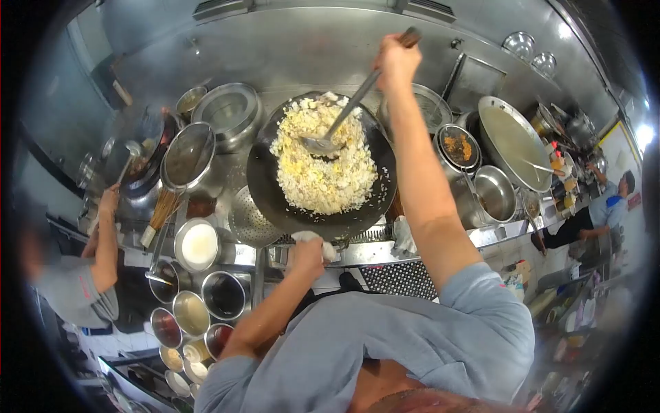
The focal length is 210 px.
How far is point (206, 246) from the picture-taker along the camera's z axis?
60.5 cm

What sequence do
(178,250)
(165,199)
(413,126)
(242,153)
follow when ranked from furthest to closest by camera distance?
(242,153)
(165,199)
(178,250)
(413,126)

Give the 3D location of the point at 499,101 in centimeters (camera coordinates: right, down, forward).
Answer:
(89.3, -46.7, 84.1)

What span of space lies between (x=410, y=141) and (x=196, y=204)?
79.3 cm

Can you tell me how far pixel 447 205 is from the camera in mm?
301

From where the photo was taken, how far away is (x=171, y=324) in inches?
18.03

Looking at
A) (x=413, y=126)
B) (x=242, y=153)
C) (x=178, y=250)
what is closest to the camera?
(x=413, y=126)

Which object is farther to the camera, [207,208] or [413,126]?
[207,208]

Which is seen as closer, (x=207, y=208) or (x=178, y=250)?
(x=178, y=250)

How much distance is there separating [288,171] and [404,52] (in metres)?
0.487

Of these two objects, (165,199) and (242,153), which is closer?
(165,199)

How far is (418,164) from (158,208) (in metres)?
0.921

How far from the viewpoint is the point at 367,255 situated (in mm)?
683

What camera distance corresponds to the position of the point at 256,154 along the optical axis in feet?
1.982

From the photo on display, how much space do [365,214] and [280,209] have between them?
241 mm

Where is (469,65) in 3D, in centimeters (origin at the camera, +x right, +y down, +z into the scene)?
(70.1, -63.7, 81.8)

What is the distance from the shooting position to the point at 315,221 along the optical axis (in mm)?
603

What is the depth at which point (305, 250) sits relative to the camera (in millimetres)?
448

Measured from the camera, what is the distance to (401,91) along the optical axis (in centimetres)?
30.4

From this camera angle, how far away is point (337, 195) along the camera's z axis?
2.120 feet

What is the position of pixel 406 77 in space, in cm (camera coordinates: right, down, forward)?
(11.2, -17.6, 29.8)

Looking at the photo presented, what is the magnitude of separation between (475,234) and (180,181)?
1.134 m

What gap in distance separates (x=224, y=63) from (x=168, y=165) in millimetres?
574
